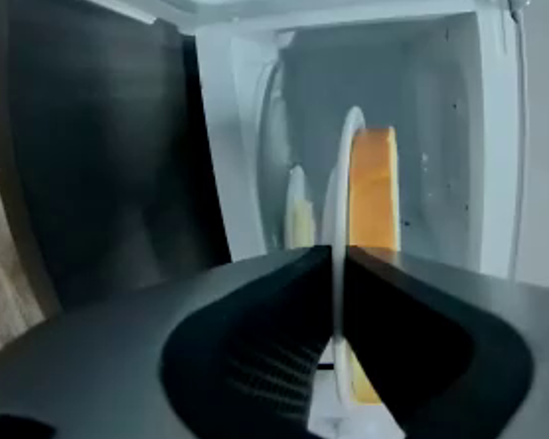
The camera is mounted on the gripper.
Q: I need to know: is the spot at (168, 115) over 0.44 m from the camera?
A: no
Q: depth from camera for the spot at (168, 38)
I need it in metres. Roughly is fine.
A: 0.19 m
Q: How far into the scene is the spot at (147, 14), counting from the camera? I need it in metres. Roughly is fine.
A: 0.14 m
Q: Measure how far the spot at (168, 115) and the spot at (364, 99) are from each other. I need it in metres. Roughly is fine.
A: 0.30 m
Q: What's the additional depth of the spot at (364, 99) compared with the spot at (451, 8)? I need it in metres. Roughly is fine.
A: 0.26 m
Q: camera to the spot at (245, 143) distance pls
I need it in metres. Roughly is fine.
A: 0.22 m
Q: Quick one: depth of the spot at (253, 62)? I need it in metres. Roughly is fine.
A: 0.22 m
